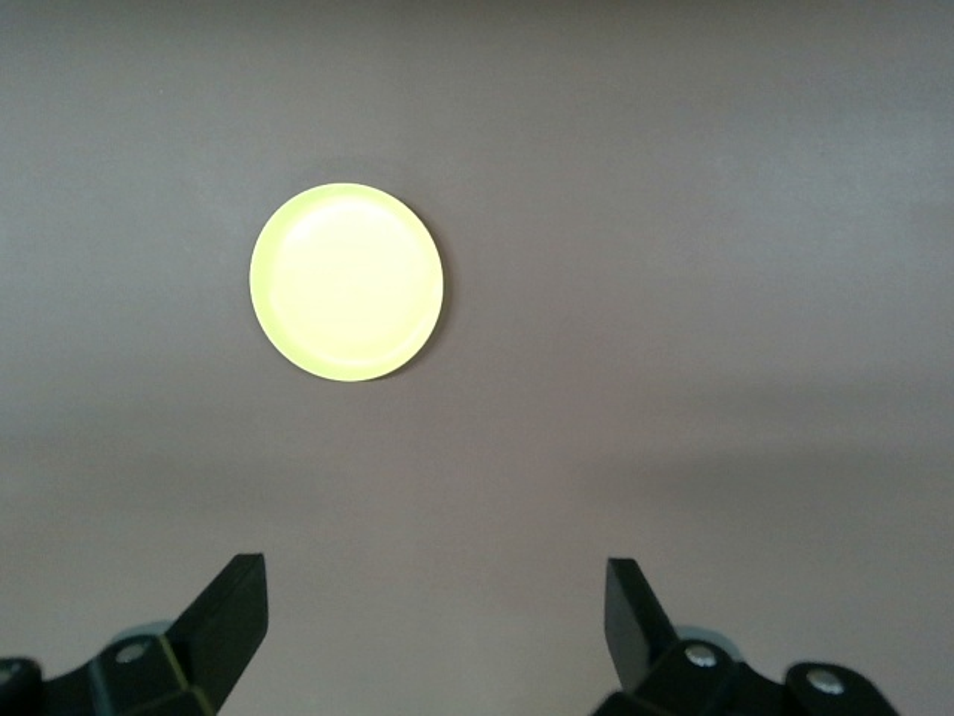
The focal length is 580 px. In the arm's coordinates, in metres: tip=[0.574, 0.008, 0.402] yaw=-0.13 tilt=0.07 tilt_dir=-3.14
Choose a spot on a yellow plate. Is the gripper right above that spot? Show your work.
Yellow plate: at (346, 276)
Spot straight below the gripper: (495, 369)
Gap right in the picture ~ -0.142 m
Gap up in the picture ~ 0.091 m
Picture right, in the arm's axes = (cos(yaw), sin(yaw)) = (cos(-0.13), sin(-0.13)) = (0.992, -0.130)
Picture up, in the arm's axes = (-sin(yaw), cos(yaw)) = (0.130, 0.992)
Move = gap right * picture right + gap up * picture up = -0.142 * (0.992, -0.130) + 0.091 * (0.130, 0.992) = (-0.129, 0.109) m
Goal = tip + move = (0.574, 0.008) + (-0.129, 0.109) = (0.445, 0.117) m
Length of the move = sqrt((-0.129)**2 + 0.109**2) = 0.169 m
Lined up (within 0.02 m)? 0.169 >= 0.02, so no
